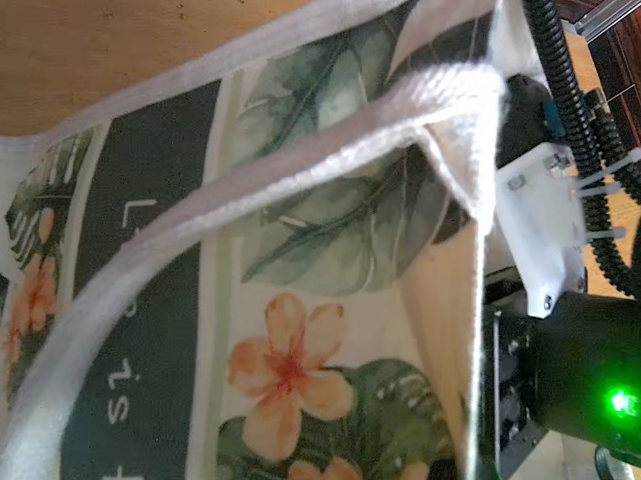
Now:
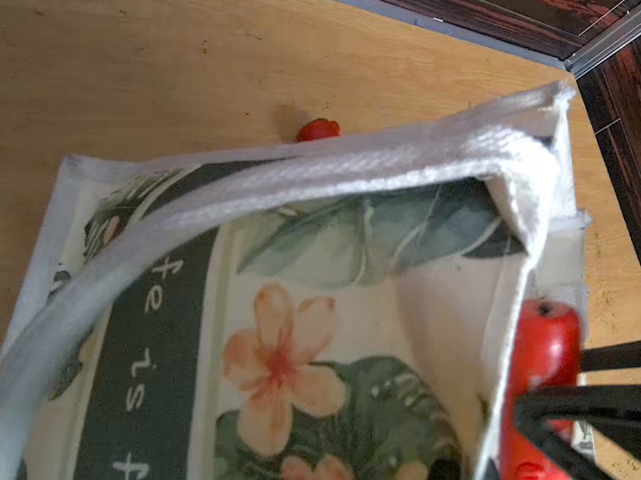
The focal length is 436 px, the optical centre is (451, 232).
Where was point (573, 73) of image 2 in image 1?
[584, 36]
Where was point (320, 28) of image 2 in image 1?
out of view
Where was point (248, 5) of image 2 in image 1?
out of view
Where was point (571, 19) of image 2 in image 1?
out of view
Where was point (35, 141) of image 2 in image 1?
out of view
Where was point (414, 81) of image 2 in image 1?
hidden
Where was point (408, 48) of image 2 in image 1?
hidden
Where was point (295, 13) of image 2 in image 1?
out of view
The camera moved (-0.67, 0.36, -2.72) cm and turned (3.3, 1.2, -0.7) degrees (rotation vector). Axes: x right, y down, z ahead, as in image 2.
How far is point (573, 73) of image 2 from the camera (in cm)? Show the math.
In image 1: (584, 36)
Lens distortion: small, but non-square pixels can throw off triangulation
Estimated depth: about 87.0 cm
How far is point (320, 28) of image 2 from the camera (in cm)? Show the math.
In image 1: out of view, so can't triangulate
Estimated depth: about 47.7 cm
